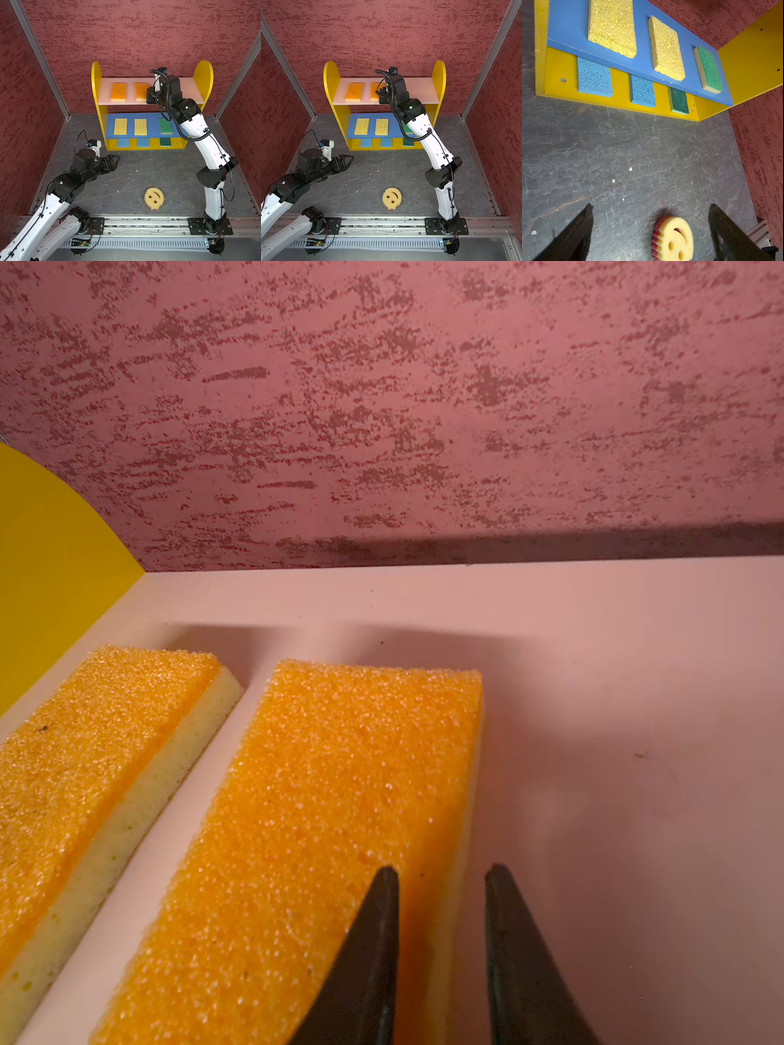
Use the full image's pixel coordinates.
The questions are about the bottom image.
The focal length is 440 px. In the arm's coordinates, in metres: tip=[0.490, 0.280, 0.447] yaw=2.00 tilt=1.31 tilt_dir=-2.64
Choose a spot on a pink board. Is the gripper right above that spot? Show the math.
Pink board: pixel (768, 768)
Where the gripper would land: (431, 895)
Error right in the picture ~ 0.088 m
Error up in the picture ~ 0.030 m
Picture right, in the arm's axes = (cos(yaw), sin(yaw)) = (cos(2.00), sin(2.00)) = (-0.416, 0.909)
Picture up, in the arm's axes = (-sin(yaw), cos(yaw)) = (-0.909, -0.416)
Move = error right * picture right + error up * picture up = 0.088 * (-0.416, 0.909) + 0.030 * (-0.909, -0.416) = (-0.064, 0.068) m
New position = tip + move = (0.490, 0.280) + (-0.064, 0.068) = (0.426, 0.348) m
Length of the move = sqrt((-0.064)**2 + 0.068**2) = 0.093 m
Lined up (within 0.02 m)? 0.093 >= 0.02, so no
